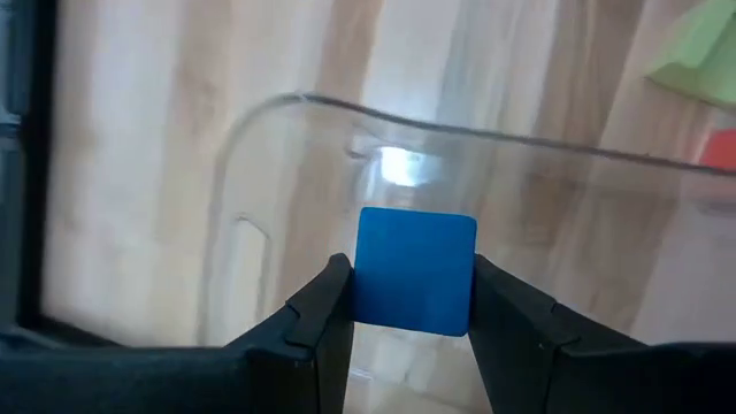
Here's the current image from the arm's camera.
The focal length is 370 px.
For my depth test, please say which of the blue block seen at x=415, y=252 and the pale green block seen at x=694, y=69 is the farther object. pale green block
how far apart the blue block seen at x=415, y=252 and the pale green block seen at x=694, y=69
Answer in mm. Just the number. 167
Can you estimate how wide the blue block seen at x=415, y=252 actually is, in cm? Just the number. 3.0
